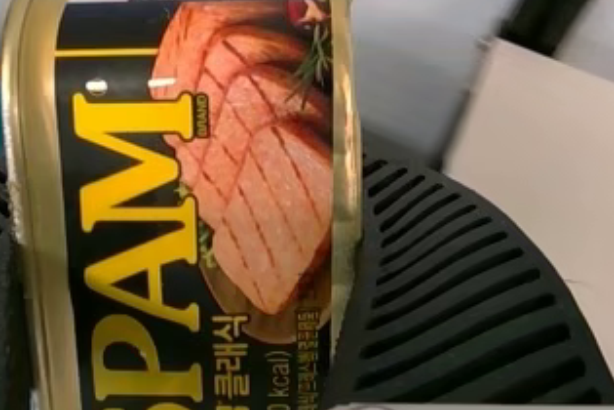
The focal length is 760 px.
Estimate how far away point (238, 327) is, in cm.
10.8
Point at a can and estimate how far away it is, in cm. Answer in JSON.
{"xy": [184, 129], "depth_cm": 10.4}
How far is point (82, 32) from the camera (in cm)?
10.5
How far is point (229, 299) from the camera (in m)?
0.11
